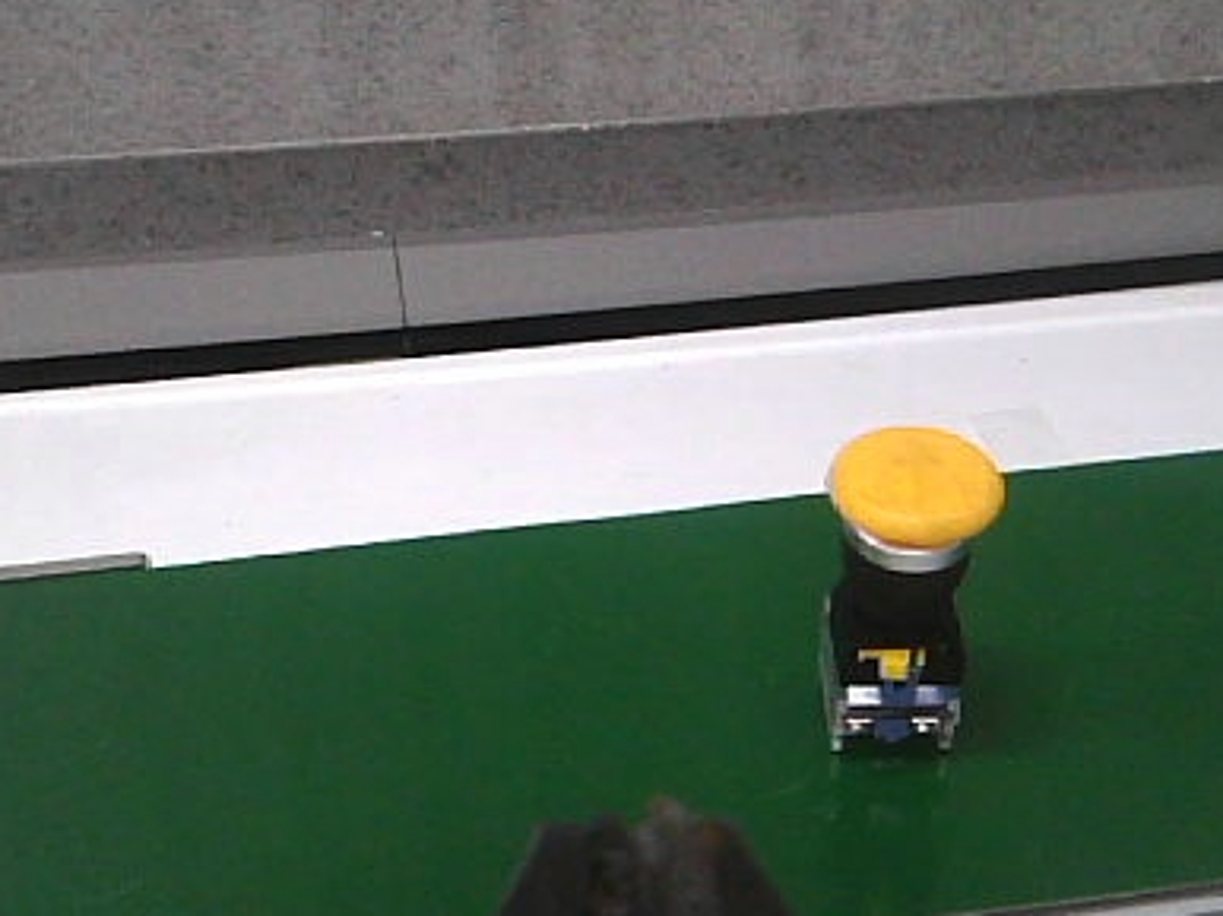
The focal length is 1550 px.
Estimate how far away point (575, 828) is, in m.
0.112
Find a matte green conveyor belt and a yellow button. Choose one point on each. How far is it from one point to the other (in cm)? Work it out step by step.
Matte green conveyor belt: at (172, 797), depth: about 37.1 cm
Yellow button: at (914, 486), depth: about 33.9 cm
Gap across the image: about 18.6 cm
Depth gap = 37.1 - 33.9 = 3.2 cm
Distance = sqrt(gap across the image^2 + depth gap^2) = sqrt(18.6^2 + 3.2^2) = 18.9 cm
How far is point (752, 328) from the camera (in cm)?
65.9
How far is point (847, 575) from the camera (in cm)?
35.6
